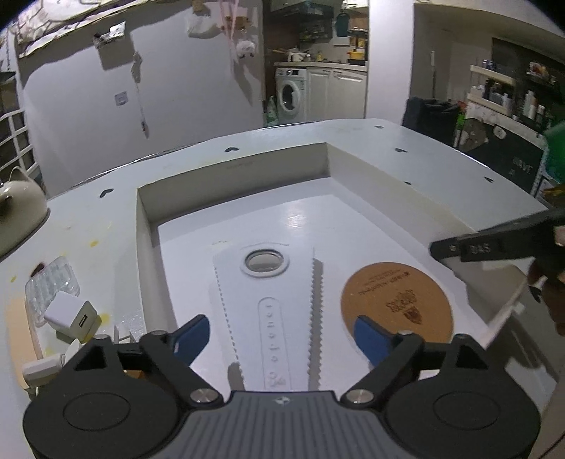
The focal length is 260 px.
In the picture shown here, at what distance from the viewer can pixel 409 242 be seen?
0.27m

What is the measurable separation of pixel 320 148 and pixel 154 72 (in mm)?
1017

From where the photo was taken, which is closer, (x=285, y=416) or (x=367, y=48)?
(x=285, y=416)

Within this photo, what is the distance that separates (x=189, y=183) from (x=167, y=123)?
98.4 centimetres

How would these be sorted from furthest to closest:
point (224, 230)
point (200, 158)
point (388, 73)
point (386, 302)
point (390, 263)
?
point (388, 73) > point (200, 158) > point (224, 230) > point (390, 263) > point (386, 302)

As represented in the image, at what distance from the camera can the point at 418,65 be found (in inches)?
51.49

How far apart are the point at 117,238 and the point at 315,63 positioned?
2.75 meters

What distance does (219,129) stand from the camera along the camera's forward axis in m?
1.17

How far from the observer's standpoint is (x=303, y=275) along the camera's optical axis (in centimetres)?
21.4

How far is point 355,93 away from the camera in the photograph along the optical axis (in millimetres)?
1919

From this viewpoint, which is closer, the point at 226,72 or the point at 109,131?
the point at 109,131

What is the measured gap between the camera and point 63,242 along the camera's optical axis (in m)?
0.29

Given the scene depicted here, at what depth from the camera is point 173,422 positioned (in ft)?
0.16

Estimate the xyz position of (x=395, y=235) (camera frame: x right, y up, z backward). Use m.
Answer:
(0.129, 0.025, -0.281)

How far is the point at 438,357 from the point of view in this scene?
0.265ft

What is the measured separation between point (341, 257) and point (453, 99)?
7.527ft

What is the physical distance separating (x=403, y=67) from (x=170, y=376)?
2095mm

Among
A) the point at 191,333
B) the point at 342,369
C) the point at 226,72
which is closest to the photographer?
the point at 191,333

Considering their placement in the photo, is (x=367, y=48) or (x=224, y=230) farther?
(x=367, y=48)

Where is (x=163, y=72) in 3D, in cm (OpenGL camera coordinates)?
(-52.4, 82.0, -86.6)

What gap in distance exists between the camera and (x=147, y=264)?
21.3 centimetres

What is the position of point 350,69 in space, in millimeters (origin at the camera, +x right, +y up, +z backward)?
(598, 1646, -1827)

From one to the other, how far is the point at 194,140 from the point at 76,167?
607 mm
